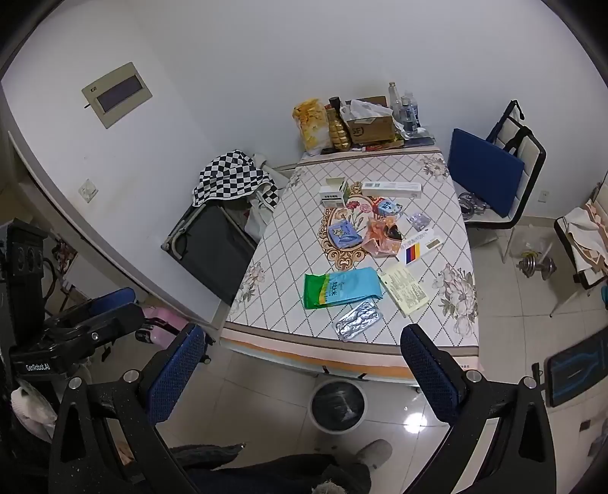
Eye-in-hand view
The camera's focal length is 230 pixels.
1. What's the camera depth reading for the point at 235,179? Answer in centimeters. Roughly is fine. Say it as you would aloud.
one hundred thirty-five centimetres
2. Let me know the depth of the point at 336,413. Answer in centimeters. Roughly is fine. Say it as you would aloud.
ninety-four centimetres
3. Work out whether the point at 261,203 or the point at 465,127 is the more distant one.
the point at 261,203
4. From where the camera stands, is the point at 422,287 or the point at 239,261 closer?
the point at 422,287
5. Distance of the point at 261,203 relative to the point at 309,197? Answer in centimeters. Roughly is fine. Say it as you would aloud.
fifty-four centimetres
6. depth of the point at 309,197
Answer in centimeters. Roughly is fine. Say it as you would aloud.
eighty-eight centimetres
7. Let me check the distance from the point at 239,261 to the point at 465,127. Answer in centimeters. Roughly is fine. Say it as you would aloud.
one hundred fifty-eight centimetres
